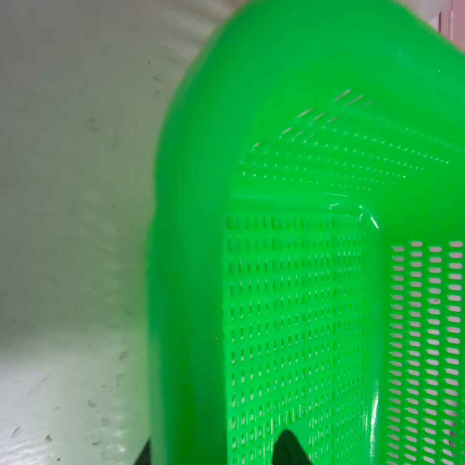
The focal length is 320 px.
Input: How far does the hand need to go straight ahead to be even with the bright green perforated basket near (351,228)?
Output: Around 6.0 in.
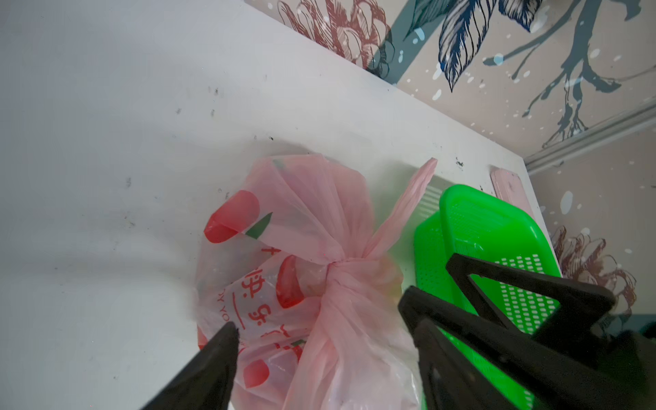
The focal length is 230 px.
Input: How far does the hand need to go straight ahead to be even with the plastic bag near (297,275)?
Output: Around 2.8 in.
